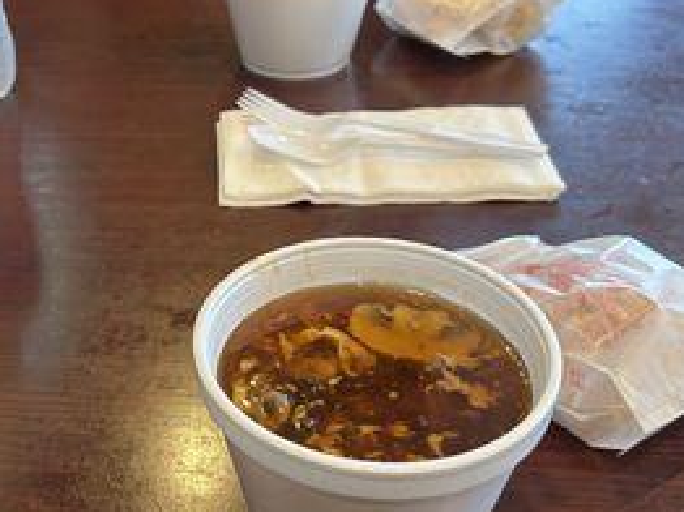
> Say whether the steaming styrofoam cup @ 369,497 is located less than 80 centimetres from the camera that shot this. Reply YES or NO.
YES.
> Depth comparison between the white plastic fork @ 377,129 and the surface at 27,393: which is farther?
The white plastic fork @ 377,129.
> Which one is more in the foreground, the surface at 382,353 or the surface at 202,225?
The surface at 382,353.
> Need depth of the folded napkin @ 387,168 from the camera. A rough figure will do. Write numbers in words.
Seventy-five centimetres.
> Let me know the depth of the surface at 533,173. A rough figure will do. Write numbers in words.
Seventy-four centimetres.
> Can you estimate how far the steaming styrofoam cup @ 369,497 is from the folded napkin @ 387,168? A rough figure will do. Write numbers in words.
Twenty-eight centimetres.
